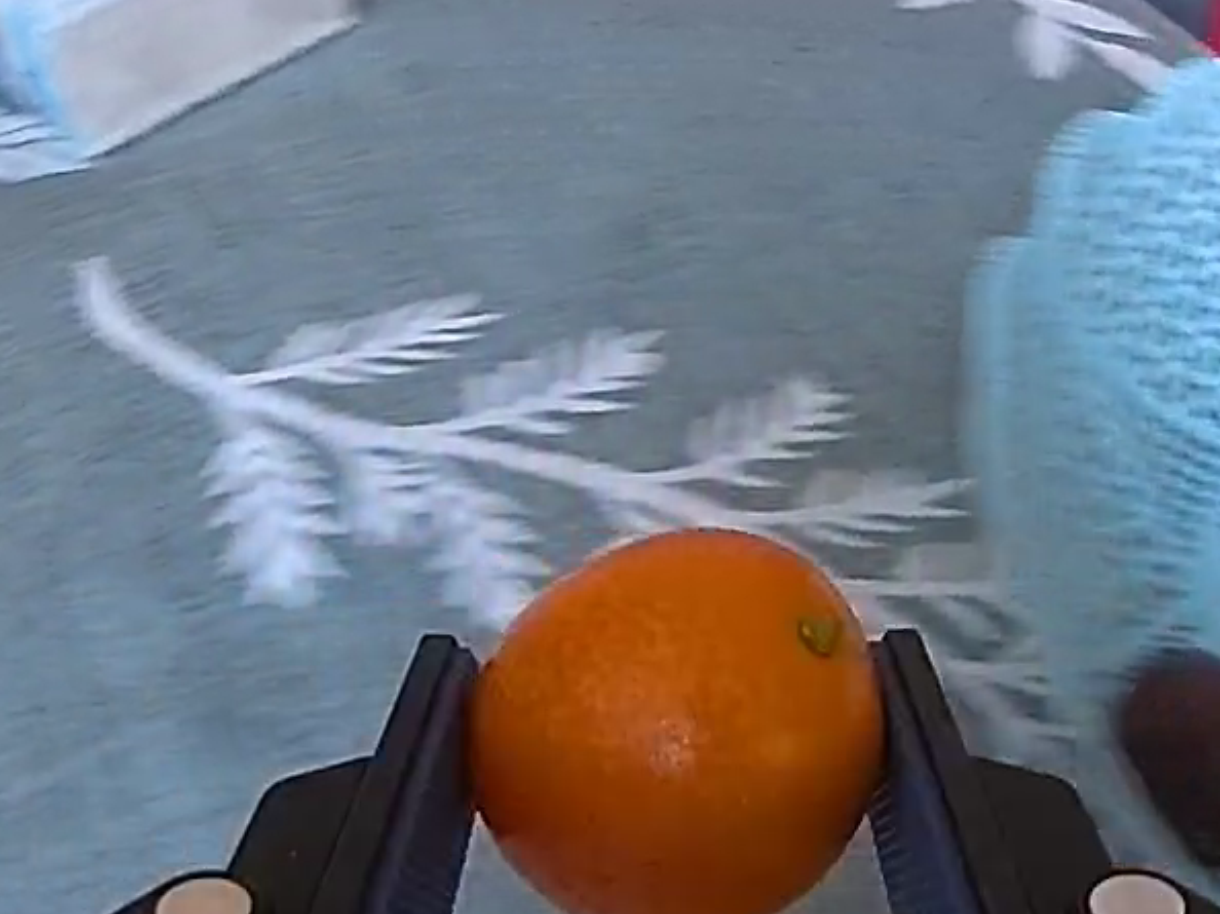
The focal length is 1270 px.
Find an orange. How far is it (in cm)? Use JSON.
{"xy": [676, 736], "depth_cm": 9.8}
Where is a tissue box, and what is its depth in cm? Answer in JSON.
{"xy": [105, 23], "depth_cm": 28.3}
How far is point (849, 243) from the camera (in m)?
0.292
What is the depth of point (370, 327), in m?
0.263
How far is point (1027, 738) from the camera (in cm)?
20.2
